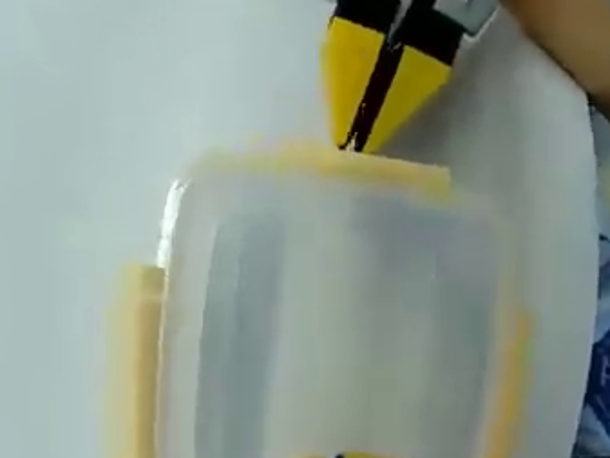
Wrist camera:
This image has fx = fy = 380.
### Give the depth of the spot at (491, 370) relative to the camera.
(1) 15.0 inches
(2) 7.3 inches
2

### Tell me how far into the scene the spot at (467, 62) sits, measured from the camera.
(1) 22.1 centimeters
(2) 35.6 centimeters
1

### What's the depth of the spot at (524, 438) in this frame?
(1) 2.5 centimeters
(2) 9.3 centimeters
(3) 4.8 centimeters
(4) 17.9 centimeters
4

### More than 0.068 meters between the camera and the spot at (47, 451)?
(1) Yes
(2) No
1

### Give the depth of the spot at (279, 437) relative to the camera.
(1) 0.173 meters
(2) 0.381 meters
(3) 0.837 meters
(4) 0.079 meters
1

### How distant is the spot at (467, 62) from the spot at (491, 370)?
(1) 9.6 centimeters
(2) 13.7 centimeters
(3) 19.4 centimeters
3

